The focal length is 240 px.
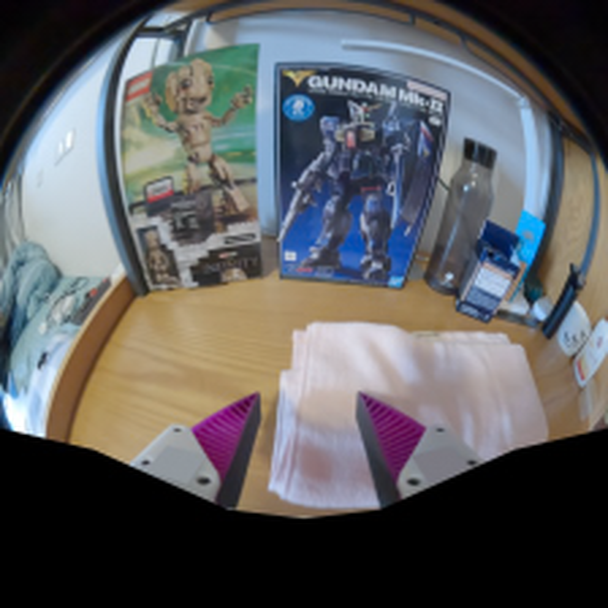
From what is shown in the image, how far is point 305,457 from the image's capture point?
16.4cm

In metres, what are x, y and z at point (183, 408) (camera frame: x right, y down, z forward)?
(-0.125, 0.108, 0.203)

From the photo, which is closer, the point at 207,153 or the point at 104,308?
the point at 207,153

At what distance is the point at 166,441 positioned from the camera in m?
0.081

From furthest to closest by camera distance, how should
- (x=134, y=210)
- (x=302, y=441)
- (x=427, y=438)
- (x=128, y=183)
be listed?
(x=134, y=210) > (x=128, y=183) > (x=302, y=441) > (x=427, y=438)

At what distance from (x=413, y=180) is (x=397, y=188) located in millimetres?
23

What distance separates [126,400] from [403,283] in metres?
0.411

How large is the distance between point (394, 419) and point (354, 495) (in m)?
0.093

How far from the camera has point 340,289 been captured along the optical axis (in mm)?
349

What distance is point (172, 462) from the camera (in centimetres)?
6.7

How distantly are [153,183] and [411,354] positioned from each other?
378mm

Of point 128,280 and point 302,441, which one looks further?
point 128,280

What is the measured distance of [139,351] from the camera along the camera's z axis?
24.9 cm

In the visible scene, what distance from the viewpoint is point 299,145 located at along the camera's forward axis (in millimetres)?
217

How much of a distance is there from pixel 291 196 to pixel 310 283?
0.448 ft

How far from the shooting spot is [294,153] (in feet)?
0.738

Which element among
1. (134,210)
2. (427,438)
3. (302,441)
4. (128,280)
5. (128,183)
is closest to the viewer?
(427,438)

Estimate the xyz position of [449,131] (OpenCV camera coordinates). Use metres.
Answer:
(0.276, -0.327, 0.290)

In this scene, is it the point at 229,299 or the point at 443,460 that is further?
the point at 229,299

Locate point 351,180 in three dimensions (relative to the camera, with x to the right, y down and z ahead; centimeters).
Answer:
(5.4, -14.0, 24.2)

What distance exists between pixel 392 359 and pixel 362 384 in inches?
1.71

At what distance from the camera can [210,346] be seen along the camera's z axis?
0.265m

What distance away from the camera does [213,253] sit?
0.317m
